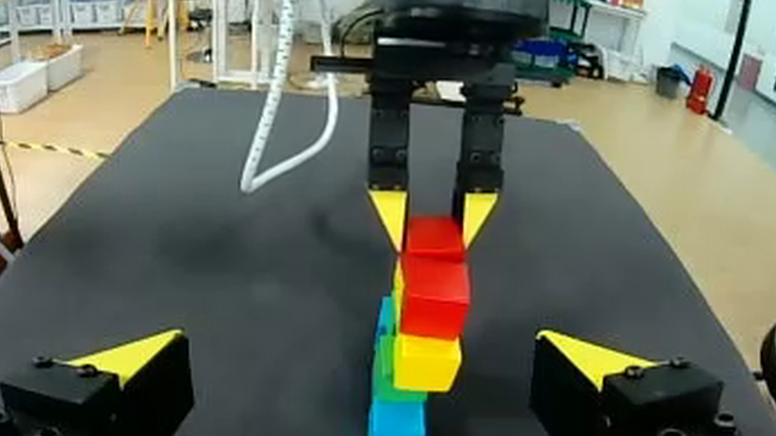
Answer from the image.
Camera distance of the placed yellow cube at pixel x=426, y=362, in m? 0.225 meters.
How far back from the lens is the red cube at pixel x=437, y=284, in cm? 22.8 centimeters.
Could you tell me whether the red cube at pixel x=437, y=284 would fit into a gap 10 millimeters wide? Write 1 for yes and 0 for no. 0
